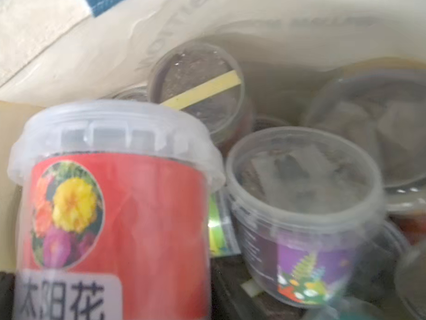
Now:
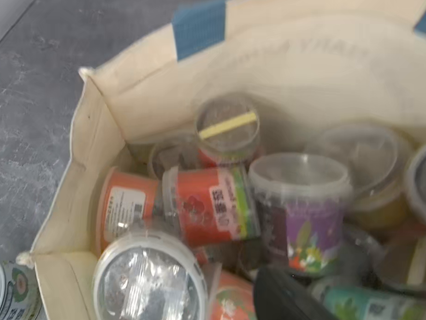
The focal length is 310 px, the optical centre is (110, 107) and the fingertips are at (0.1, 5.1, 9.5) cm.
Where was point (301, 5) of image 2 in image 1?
out of view
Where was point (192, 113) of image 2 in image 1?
[144, 75]
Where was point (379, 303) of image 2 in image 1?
out of view
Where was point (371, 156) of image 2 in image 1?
[414, 127]
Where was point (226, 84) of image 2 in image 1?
[192, 28]
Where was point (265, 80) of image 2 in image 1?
[256, 14]
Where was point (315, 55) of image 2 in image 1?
out of view
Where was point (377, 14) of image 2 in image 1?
out of view
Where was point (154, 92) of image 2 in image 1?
[67, 65]
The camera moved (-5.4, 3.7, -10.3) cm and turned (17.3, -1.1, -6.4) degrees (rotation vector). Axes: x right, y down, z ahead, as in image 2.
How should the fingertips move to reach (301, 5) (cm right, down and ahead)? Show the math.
In image 1: out of view, so can't triangulate
Estimated depth ≈ 22.2 cm
Right of the camera ≈ 13.7 cm
Down from the camera ≈ -6.8 cm
From the fingertips = (right, down, depth) - fingertips = (13.7, -6.8, 22.2) - (0.1, 5.1, 9.5) = (13.6, -11.9, 12.7) cm
Between the fingers? no
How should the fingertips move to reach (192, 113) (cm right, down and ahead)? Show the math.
In image 1: (144, 75)
Lens distortion: small
With the camera's turn undone = (144, 75) rotated by (-17.3, 1.1, 6.4) degrees = (149, 174)
Parallax in y = 174 - 113 = 61 px
Pixels from centre = 174 - 107 = 67 px
Depth = (focal length · move down - pixels from centre · move ahead) / parallax = (310 · 3.7 - 67 · (-10.3)) / 61 = (1147 - (-690.1)) / 61 = 1837.1 / 61 = 30.1 cm
Right of the camera = (x - centre x) · depth / focal length = (192 - 110) · 30.1 / 310 = 8.0 cm
Down from the camera = (y - centre y) · depth / focal length = (113 - 107) · 30.1 / 310 = 0.6 cm
From the fingertips = (right, down, depth) - fingertips = (8.0, 0.6, 30.1) - (0.1, 5.1, 9.5) = (7.9, -4.5, 20.6) cm
Between the fingers? no
